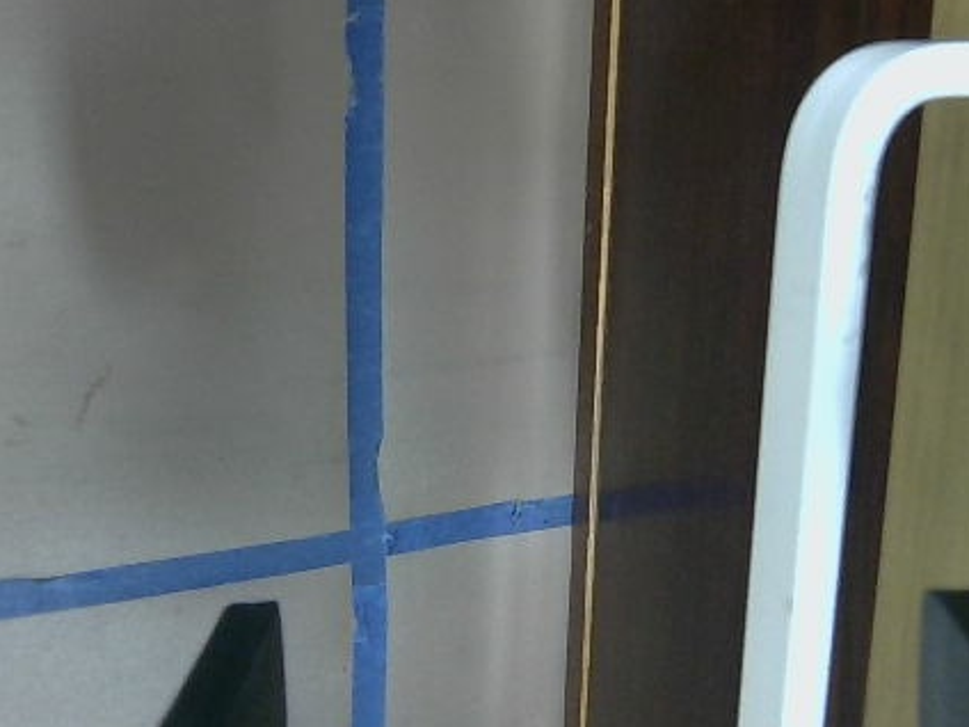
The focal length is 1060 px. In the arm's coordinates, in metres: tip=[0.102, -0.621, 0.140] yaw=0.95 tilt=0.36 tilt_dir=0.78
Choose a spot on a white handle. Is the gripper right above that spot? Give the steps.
White handle: at (805, 444)
Where the gripper would land: (379, 368)
Gap right in the image ≈ 0.025 m
Gap up in the image ≈ 0.030 m (measured parallel to the ground, though from here the point appears below the landing spot)
Image right, in the arm's axes = (cos(yaw), sin(yaw)) = (cos(0.95), sin(0.95)) = (0.582, 0.813)
Image up, in the arm's axes = (-sin(yaw), cos(yaw)) = (-0.813, 0.582)
Move = gap right × image right + gap up × image up = 0.025 × (0.582, 0.813) + 0.030 × (-0.813, 0.582) = (-0.010, 0.038) m
New position = tip + move = (0.102, -0.621) + (-0.010, 0.038) = (0.092, -0.583) m
Length of the move = √((-0.010)² + 0.038²) = 0.039 m
Lined up (within 0.02 m)? 0.039 ≥ 0.02, so no
